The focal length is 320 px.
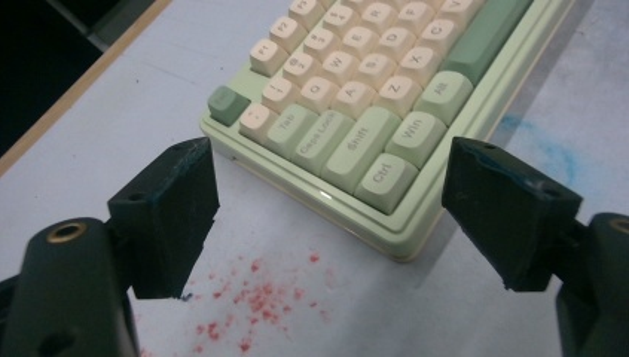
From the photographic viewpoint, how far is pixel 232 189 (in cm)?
19.6

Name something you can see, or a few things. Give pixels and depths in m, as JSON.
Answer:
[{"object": "keyboard", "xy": [356, 140], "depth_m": 0.141}]

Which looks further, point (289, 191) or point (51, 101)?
point (51, 101)

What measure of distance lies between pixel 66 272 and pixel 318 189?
3.89 inches

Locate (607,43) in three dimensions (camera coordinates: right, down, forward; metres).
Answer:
(0.137, -0.063, 0.150)

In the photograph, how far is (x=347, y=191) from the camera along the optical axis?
0.138 m

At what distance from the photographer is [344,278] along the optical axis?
0.474ft

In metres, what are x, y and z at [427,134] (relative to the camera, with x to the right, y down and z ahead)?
(0.046, -0.018, 0.131)

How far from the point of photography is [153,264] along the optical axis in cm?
7.5

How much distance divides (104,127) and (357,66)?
247 millimetres

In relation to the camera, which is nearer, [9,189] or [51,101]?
[9,189]

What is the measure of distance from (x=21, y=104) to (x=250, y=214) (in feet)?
5.491

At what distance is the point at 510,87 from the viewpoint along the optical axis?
0.470ft

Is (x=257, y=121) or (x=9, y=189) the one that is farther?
(x=9, y=189)

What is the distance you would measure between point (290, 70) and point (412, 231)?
105mm

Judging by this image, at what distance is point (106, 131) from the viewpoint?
0.287m

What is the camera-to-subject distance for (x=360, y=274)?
5.61 inches

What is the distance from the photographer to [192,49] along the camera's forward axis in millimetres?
299
